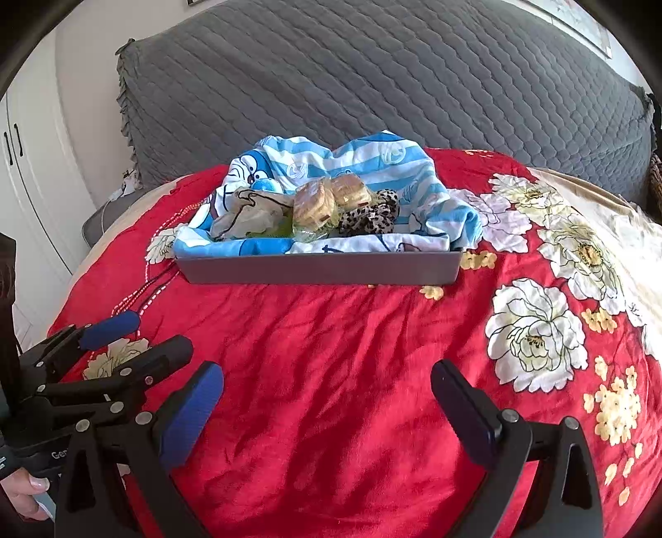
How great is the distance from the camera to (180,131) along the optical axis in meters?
0.54

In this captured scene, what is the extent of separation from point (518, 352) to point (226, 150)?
2.436 ft

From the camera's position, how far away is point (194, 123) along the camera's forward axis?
0.53 meters

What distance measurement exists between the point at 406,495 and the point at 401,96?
2.271ft

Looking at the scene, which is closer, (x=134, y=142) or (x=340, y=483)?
(x=340, y=483)

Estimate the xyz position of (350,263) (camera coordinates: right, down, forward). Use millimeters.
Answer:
(18, -22, 215)

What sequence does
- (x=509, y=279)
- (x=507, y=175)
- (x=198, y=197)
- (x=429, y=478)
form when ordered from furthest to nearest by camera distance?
(x=198, y=197) > (x=507, y=175) > (x=509, y=279) > (x=429, y=478)

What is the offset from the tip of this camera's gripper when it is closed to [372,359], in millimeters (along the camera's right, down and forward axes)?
(29, 13, 45)

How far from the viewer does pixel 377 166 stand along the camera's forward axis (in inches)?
12.97

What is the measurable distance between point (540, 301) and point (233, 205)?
336mm

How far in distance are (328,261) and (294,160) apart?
0.767ft

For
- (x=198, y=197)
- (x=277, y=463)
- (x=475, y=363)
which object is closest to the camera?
(x=277, y=463)

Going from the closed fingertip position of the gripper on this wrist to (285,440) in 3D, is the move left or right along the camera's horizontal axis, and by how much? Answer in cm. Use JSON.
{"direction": "left", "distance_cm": 3.0}

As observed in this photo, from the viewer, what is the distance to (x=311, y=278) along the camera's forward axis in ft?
0.77

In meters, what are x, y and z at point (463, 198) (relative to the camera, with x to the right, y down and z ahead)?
(0.188, -0.127, 0.306)

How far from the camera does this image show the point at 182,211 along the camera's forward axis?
1.251 feet

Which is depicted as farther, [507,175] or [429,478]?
[507,175]

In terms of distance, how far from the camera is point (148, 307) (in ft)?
0.83

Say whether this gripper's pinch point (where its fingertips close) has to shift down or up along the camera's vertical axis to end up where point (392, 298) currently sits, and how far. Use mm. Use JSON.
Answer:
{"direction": "up", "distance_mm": 29}

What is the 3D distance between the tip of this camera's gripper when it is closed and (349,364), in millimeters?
51

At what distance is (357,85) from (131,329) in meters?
0.64

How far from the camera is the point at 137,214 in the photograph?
45.8 centimetres

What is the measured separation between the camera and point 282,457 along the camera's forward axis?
13.7 cm

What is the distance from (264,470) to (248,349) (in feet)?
0.33

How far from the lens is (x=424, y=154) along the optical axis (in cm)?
30.9

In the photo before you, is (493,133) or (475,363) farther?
(493,133)

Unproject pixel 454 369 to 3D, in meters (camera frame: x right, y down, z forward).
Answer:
(0.053, 0.034, 0.095)
